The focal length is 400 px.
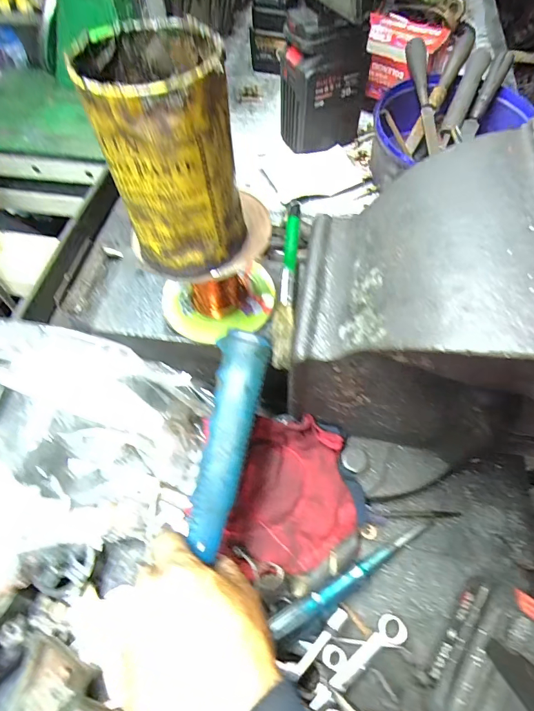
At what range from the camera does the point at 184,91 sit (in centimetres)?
17.4

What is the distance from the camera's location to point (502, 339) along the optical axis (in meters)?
0.203

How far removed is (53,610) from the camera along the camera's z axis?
35.9cm

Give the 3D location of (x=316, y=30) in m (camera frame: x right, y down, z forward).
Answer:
(0.062, -0.401, 0.488)

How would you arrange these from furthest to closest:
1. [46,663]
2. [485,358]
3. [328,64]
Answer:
[328,64] > [46,663] > [485,358]

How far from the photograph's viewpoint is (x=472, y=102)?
22.47 inches

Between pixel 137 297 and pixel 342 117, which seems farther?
pixel 342 117

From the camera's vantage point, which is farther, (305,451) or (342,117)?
(342,117)

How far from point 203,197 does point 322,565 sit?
32.1 centimetres

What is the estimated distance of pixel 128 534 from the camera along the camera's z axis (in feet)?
1.223

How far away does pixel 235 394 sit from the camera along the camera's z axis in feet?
0.969

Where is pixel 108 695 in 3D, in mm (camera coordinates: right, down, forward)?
(-130, 278, 323)

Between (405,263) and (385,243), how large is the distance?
3.0 centimetres

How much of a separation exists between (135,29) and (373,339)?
0.215 m

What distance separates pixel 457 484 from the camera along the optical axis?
0.409 metres

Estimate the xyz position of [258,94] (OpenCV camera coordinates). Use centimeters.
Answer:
(-1.6, -47.3, 71.8)

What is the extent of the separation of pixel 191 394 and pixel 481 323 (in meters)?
0.261

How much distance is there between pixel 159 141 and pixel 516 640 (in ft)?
1.245

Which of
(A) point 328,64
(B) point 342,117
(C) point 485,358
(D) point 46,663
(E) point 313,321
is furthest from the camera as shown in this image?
(B) point 342,117

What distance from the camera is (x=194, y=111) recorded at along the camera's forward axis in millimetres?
183

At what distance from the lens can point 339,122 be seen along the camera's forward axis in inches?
23.64

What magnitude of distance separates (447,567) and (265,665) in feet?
0.763

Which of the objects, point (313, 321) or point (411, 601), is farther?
point (411, 601)
